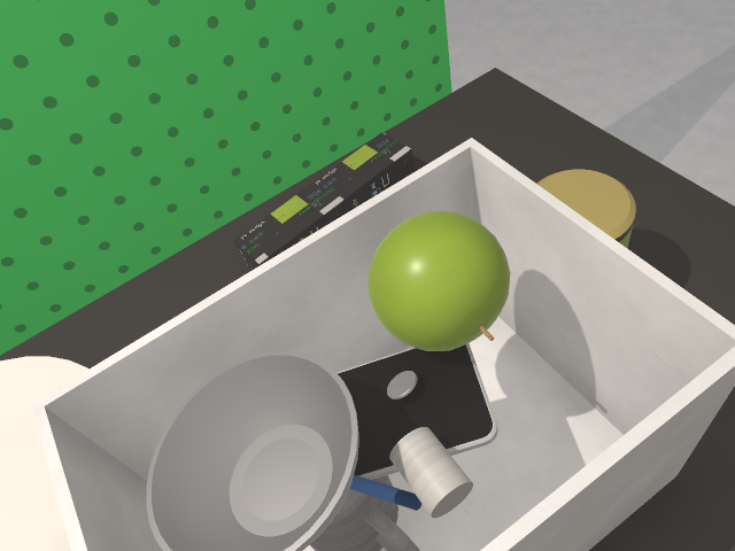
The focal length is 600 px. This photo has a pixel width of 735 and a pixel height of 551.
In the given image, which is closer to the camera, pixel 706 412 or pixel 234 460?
pixel 706 412

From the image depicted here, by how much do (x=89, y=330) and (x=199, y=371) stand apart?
0.264 m

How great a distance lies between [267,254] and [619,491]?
0.348m

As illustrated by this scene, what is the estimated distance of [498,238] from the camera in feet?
1.358

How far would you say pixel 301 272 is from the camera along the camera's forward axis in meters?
0.363

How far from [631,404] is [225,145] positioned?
0.517 metres

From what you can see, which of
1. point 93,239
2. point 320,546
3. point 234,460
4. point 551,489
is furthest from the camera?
point 93,239

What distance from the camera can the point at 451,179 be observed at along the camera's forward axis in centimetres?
38.8

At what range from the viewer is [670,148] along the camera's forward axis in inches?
70.71

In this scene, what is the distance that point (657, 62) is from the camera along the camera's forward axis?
2.050 m

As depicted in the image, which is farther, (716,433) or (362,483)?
(716,433)

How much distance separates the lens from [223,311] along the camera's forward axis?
0.346 meters

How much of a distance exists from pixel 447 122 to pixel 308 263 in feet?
1.204

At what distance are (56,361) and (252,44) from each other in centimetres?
37.5

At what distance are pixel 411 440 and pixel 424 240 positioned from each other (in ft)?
0.333

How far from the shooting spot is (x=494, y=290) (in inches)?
12.14

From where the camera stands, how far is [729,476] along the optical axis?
1.286ft

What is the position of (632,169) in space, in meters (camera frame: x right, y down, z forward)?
(0.254, -0.102, 0.572)

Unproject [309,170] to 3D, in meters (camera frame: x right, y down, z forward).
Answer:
(-0.077, -0.140, 0.792)

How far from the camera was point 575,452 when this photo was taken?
1.360 feet

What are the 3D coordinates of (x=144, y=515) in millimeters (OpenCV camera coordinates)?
(-134, 145, 358)

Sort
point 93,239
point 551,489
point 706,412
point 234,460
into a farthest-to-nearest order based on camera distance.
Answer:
point 93,239, point 551,489, point 234,460, point 706,412
